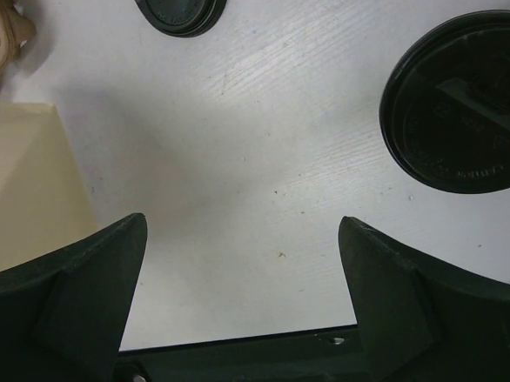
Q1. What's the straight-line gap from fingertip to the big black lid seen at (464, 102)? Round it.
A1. approx. 0.12 m

